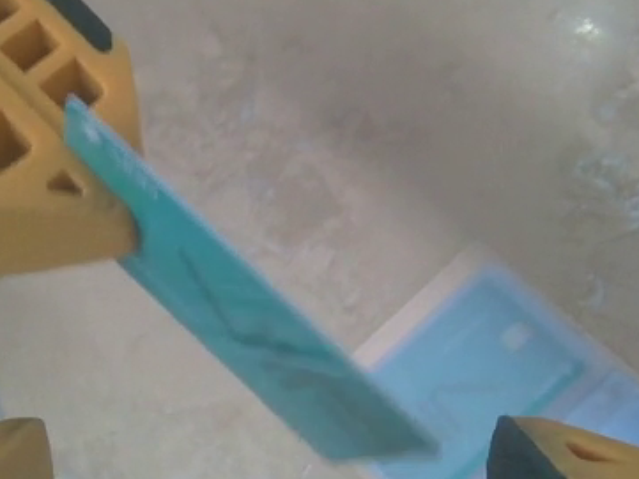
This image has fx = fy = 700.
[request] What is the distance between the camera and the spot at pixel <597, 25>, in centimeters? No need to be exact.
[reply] 35 cm
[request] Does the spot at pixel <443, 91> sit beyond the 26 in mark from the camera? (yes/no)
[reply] no
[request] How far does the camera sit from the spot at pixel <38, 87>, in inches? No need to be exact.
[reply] 5 in
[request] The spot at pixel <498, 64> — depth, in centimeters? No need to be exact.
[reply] 36 cm
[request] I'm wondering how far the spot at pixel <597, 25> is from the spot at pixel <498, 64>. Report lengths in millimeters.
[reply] 50 mm
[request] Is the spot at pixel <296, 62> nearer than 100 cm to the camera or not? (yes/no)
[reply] yes
